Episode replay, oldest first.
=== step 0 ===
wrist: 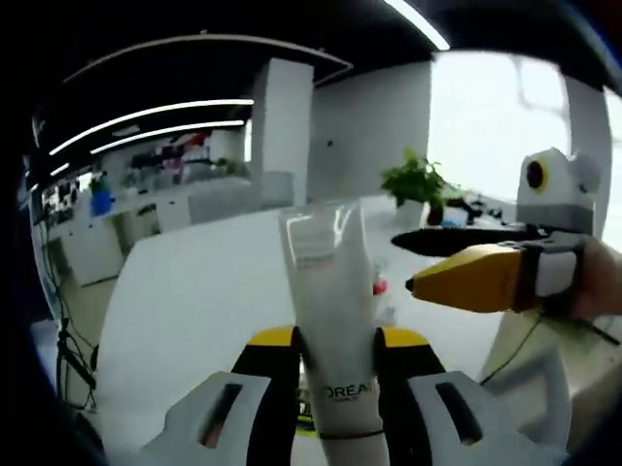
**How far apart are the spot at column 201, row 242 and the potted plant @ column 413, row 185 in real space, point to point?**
38.9 inches

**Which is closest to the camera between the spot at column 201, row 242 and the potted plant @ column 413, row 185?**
the spot at column 201, row 242

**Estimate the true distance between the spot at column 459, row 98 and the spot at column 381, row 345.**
101.9 inches

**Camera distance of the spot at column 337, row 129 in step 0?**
115.7 inches

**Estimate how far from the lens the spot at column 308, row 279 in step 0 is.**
4.0 inches

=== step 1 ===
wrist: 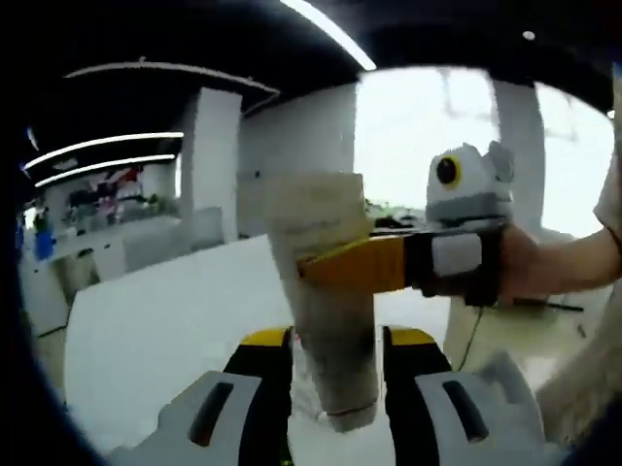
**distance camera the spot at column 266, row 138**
112.8 inches

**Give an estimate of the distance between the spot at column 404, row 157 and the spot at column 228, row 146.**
88.8 inches

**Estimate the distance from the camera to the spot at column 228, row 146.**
92.6 inches

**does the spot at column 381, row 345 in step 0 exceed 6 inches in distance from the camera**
no

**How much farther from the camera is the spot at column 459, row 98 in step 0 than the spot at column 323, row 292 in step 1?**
57.3 inches

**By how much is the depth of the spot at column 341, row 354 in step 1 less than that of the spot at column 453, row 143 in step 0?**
68.1 inches

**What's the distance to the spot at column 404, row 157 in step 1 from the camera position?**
82.4 inches

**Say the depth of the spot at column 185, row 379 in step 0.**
8.8 inches

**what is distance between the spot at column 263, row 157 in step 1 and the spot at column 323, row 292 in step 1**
131.1 inches

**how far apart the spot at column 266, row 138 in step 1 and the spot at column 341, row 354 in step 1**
132.7 inches

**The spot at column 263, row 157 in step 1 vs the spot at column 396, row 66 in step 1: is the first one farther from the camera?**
yes

